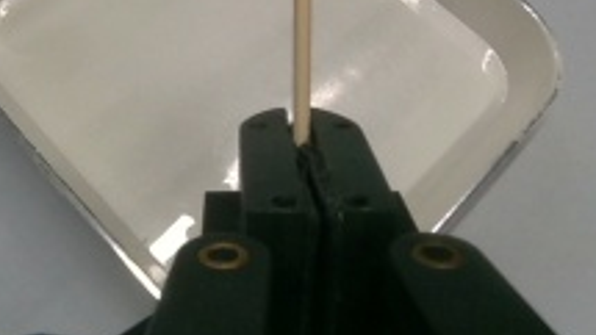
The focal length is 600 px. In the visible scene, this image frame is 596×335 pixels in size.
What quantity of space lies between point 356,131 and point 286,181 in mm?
22

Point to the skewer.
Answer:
[303, 26]

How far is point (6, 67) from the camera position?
0.555ft

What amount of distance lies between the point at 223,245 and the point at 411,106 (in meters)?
0.134

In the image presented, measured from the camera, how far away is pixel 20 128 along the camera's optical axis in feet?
0.496

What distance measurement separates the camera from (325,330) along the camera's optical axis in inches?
3.23

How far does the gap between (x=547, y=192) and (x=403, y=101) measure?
5.2cm

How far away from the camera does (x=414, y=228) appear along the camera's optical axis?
8.3cm

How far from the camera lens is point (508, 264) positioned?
0.602ft

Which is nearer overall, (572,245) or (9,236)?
(9,236)

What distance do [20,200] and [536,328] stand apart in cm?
13.6

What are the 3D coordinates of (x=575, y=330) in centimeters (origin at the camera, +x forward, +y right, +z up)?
(18.0, 7.6, -4.5)

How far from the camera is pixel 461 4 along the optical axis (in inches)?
8.37

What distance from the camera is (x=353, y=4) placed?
209 mm

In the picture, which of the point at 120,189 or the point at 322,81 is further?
the point at 322,81

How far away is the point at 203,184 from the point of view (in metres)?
0.169

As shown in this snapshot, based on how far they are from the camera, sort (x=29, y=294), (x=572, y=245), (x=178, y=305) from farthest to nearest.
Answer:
(x=572, y=245) → (x=29, y=294) → (x=178, y=305)

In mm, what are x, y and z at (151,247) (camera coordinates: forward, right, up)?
(158, -39, -21)
